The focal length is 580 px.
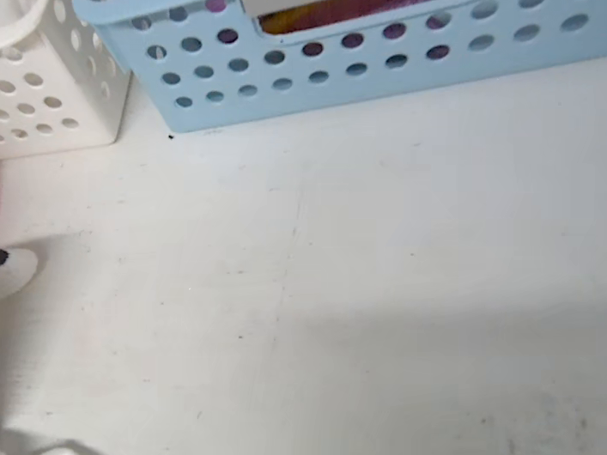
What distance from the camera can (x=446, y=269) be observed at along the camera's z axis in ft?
0.733

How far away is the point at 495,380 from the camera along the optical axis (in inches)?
8.02

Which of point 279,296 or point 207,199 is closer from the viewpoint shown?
point 279,296

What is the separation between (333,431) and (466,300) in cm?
6.2

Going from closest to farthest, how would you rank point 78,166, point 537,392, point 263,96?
point 537,392, point 263,96, point 78,166

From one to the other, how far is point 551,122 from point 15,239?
235 millimetres

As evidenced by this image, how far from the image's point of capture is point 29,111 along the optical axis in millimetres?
248

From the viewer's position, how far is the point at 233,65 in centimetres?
23.6

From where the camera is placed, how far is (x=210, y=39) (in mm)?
220

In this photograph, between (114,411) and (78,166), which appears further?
(78,166)

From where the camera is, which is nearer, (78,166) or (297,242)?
(297,242)

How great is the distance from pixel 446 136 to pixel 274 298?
9.0cm

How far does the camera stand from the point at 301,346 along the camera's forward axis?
217 millimetres

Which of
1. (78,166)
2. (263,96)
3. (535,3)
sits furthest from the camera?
(78,166)

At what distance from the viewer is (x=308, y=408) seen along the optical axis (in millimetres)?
206

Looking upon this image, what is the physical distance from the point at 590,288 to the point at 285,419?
0.346 ft

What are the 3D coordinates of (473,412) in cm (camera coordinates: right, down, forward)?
(5.0, 5.4, 20.0)

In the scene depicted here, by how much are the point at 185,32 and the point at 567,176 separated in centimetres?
14.5

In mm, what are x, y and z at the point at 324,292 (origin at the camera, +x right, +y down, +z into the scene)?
(6, 23, 226)

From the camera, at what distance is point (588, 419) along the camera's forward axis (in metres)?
0.195

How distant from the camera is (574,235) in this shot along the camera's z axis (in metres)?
0.223

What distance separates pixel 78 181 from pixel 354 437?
170 millimetres

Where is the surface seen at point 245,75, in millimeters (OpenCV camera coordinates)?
(-25, -58, 239)
